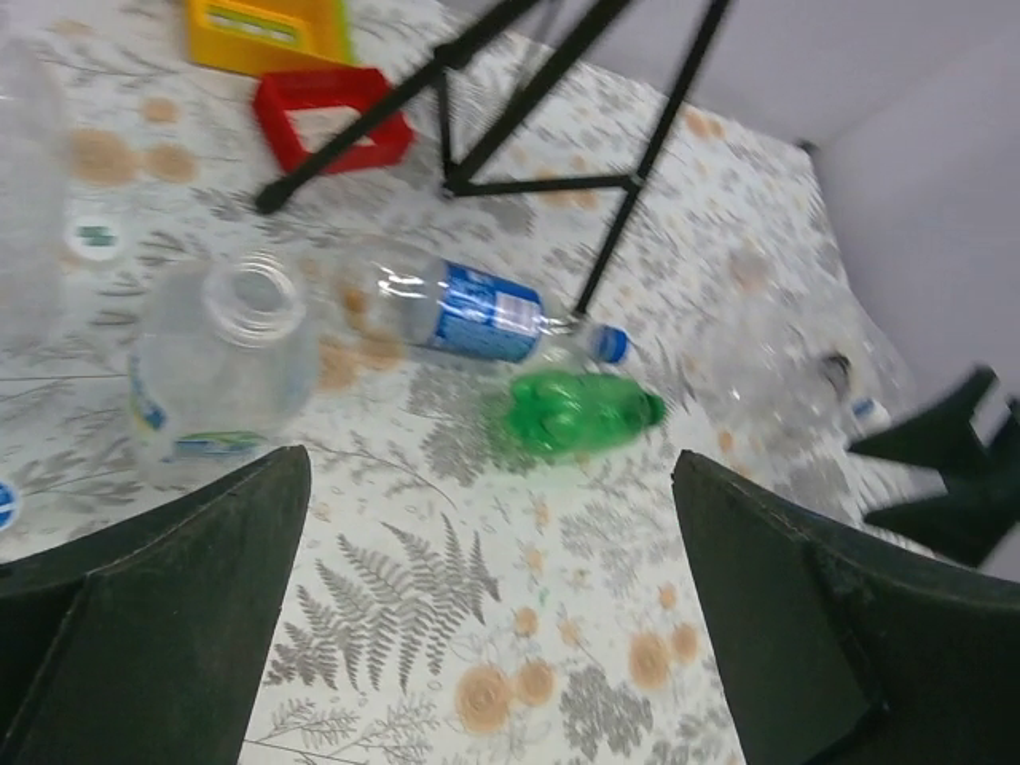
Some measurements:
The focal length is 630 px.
[request] Based on the image, is the green bottle less than 2.9 centimetres across?
[reply] no
[request] So if the blue cap at [611, 343] were to go to where the green bottle at [564, 413] is, what's that move in the camera's left/right, up/down and forward/back?
[reply] 4.4 centimetres to the left / 5.2 centimetres down / 7.5 centimetres back
